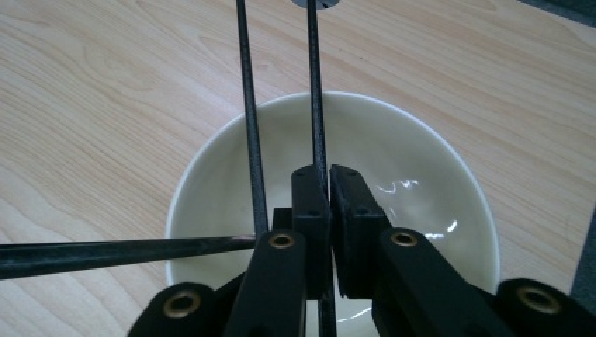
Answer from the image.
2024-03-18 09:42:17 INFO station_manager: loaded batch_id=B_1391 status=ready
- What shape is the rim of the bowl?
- The rim of the bowl is round.
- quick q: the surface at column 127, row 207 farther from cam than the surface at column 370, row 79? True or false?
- False
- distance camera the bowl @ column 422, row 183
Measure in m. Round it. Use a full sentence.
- Along the camera's viewing axis, the bowl @ column 422, row 183 is 0.14 meters out.
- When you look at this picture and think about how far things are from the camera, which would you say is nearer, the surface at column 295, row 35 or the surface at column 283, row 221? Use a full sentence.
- Weighing the surface at column 295, row 35 against the surface at column 283, row 221 for camera distance, the nearer is the surface at column 283, row 221.
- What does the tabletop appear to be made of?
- The tabletop appears to be made of wood or a wood-look laminate.
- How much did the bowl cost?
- The photo doesn't show what the bowl cost, so I can't tell.
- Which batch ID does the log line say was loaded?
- The log line gives the batch ID as B_1391.
